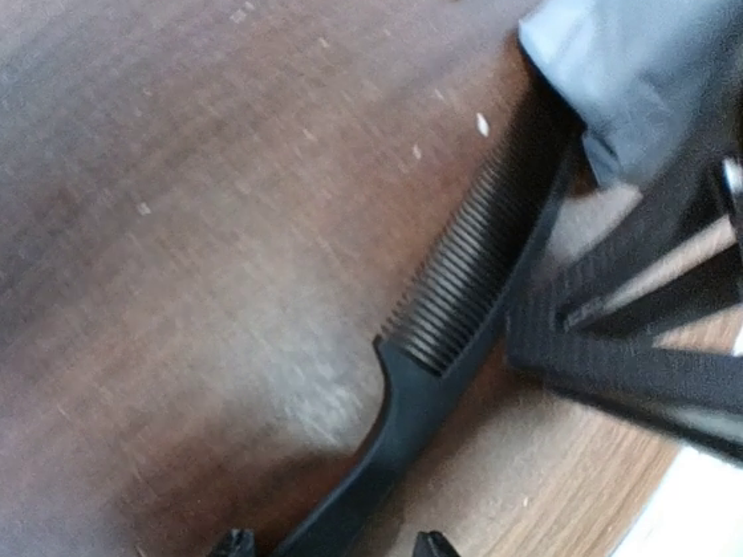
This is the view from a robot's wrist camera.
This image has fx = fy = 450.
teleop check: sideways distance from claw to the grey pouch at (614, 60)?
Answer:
0.08 m to the right to line up with the grey pouch at (614, 60).
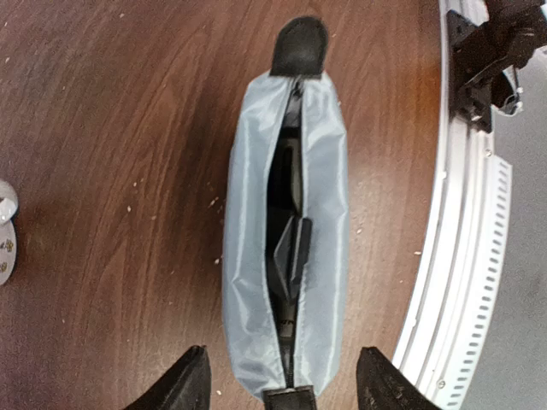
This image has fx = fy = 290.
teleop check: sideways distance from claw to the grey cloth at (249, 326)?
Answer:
0.02 m to the left to line up with the grey cloth at (249, 326).
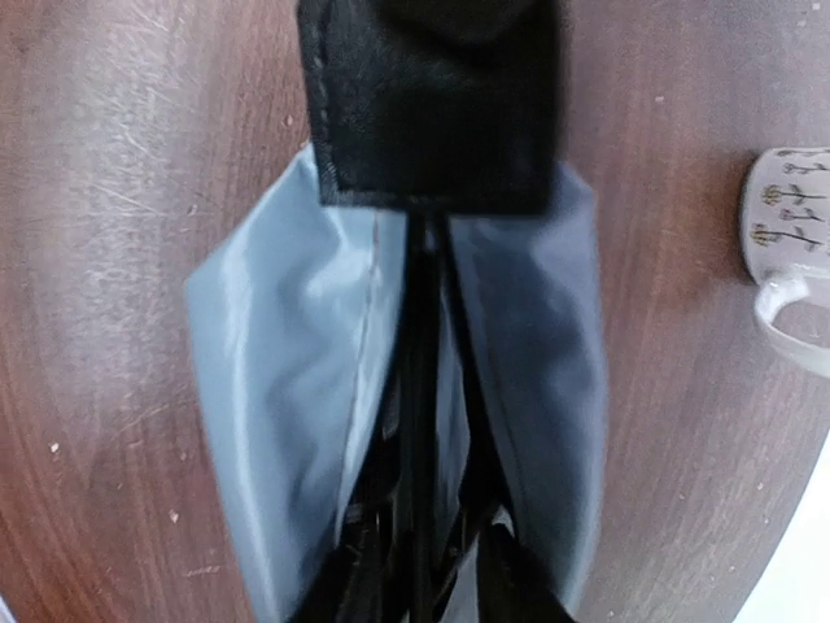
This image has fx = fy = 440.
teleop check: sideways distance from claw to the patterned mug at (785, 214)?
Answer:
0.18 m to the right to line up with the patterned mug at (785, 214).
